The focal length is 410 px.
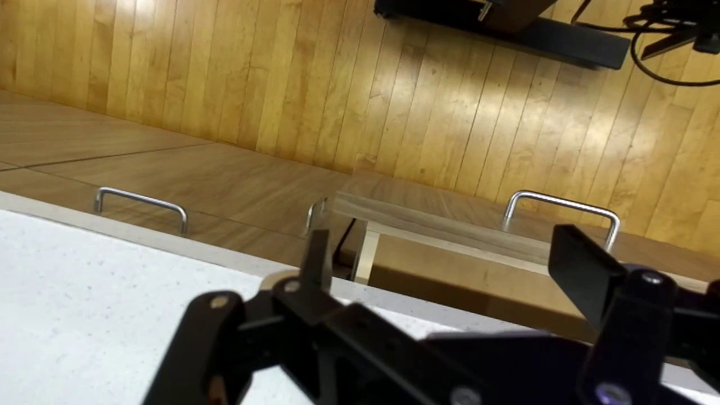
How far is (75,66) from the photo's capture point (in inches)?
47.02

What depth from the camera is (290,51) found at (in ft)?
3.678

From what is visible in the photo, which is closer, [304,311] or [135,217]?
[304,311]

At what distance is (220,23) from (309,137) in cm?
40.0

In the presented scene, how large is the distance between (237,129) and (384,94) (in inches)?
16.48

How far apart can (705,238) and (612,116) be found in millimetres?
402

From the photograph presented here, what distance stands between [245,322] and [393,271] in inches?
13.77

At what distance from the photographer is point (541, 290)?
0.454m

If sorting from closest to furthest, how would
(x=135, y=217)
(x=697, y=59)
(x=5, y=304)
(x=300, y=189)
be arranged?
(x=5, y=304) < (x=135, y=217) < (x=300, y=189) < (x=697, y=59)

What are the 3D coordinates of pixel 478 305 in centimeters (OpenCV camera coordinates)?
(12.5, 11.1, 44.4)

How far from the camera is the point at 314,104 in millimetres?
1121

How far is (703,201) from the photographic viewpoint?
1.046 metres

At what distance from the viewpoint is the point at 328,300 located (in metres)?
0.107

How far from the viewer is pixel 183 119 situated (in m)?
1.168

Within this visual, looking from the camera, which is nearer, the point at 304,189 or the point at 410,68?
the point at 304,189

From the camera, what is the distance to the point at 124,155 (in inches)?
29.74

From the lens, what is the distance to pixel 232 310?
0.104m

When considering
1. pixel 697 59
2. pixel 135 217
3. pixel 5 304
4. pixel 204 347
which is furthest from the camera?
pixel 697 59

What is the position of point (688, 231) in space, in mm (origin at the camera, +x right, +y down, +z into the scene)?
(840, 75, 1066)

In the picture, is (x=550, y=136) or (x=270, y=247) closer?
(x=270, y=247)

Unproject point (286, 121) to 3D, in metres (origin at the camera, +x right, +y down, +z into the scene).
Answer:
(-0.209, -0.222, 1.133)

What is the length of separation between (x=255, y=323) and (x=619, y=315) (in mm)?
89

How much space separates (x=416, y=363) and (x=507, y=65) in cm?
111.1
